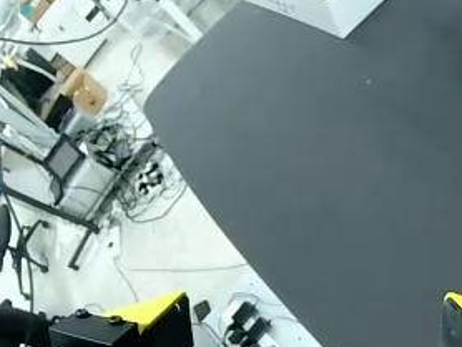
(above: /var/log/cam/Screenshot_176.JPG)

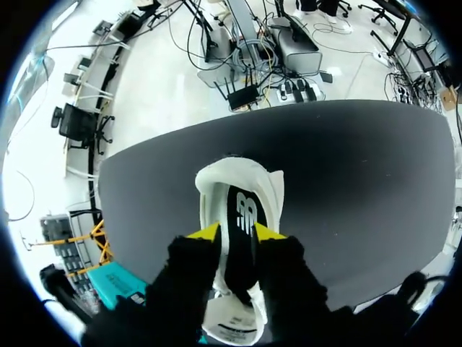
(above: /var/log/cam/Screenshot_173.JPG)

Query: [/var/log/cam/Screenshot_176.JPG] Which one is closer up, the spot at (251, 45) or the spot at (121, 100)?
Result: the spot at (251, 45)
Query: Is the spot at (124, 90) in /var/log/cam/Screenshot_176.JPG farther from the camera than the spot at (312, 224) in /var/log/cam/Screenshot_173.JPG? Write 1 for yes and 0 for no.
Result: 1
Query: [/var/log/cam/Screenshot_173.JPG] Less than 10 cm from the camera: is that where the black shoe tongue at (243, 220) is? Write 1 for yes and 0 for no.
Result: 0
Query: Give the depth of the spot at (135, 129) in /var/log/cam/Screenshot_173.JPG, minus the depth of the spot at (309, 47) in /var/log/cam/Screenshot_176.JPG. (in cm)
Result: 82.5 cm
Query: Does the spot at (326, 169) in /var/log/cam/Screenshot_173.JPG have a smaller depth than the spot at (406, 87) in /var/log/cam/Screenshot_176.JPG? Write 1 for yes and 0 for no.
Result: 1
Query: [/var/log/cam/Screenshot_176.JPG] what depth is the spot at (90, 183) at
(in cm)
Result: ~200.3 cm
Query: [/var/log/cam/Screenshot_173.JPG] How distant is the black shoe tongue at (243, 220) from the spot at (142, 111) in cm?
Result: ~183.6 cm
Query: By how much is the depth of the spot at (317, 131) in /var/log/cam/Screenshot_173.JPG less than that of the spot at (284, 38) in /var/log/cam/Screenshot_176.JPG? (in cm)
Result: 51.2 cm
